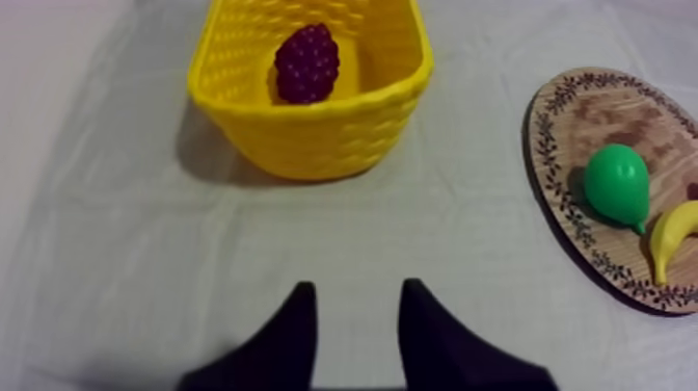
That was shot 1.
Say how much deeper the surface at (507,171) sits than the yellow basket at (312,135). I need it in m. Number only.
0.084
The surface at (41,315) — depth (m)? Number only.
0.297
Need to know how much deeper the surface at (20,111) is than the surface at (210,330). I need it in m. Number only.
0.133
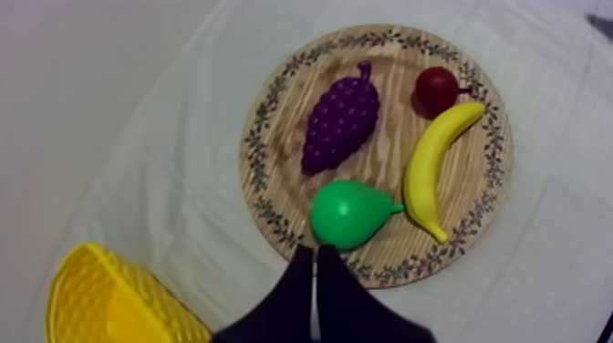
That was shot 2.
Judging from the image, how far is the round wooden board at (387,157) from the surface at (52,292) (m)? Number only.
0.480
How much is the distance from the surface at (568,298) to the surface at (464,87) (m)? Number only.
0.278
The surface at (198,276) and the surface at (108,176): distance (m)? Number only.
0.258
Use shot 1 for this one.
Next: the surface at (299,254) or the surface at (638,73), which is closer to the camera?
surface at (299,254)
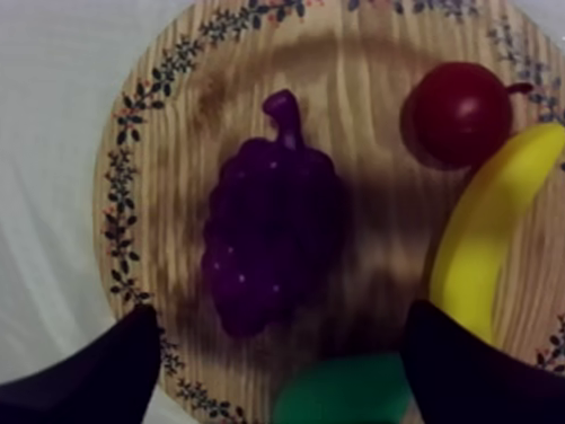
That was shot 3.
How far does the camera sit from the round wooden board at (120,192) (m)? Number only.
0.274
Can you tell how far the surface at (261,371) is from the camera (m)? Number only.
0.273
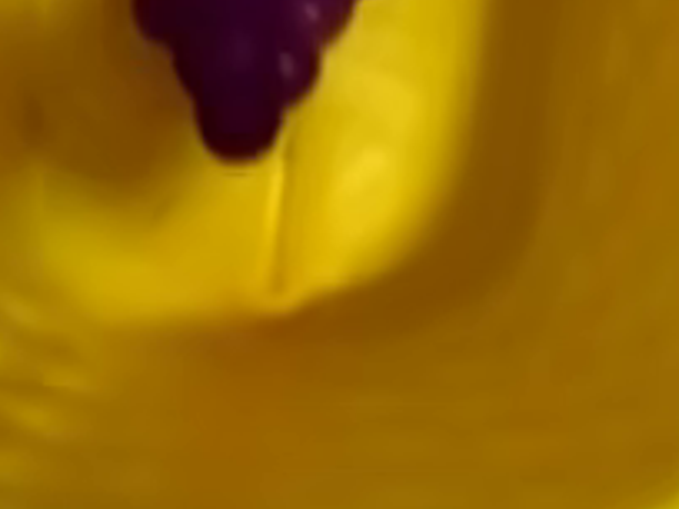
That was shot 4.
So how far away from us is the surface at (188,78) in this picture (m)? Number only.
0.279
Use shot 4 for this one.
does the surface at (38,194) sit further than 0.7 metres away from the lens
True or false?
false
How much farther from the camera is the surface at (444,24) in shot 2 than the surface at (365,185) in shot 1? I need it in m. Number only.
0.065
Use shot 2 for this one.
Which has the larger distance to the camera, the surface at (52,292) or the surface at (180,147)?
surface at (180,147)
